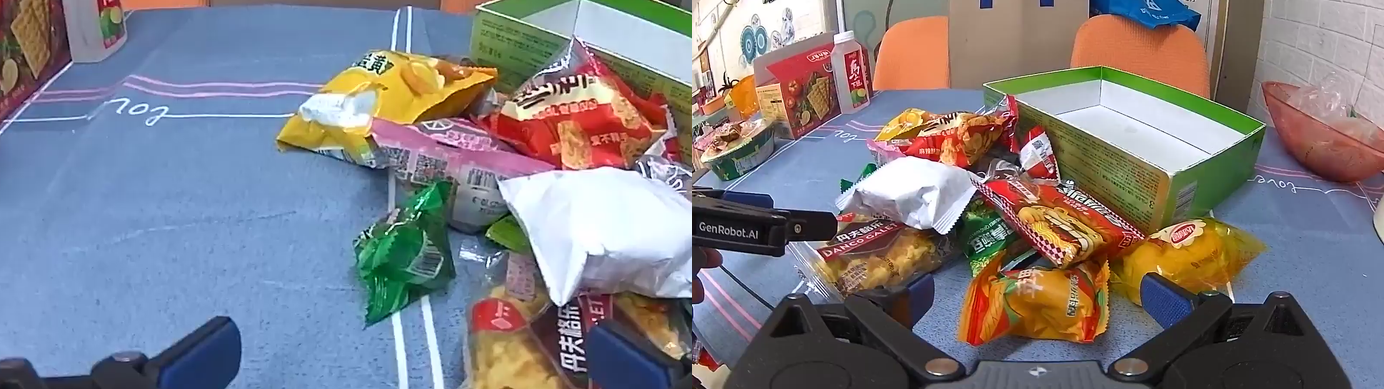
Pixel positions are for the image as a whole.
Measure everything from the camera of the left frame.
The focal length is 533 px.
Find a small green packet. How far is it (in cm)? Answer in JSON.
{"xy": [405, 256], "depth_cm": 20.1}
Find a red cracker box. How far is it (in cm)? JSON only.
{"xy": [0, 24], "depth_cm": 28.1}
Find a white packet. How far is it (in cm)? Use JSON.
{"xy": [616, 235], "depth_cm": 16.6}
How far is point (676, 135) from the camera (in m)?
0.288
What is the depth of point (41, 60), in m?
0.339
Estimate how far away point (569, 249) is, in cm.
16.4
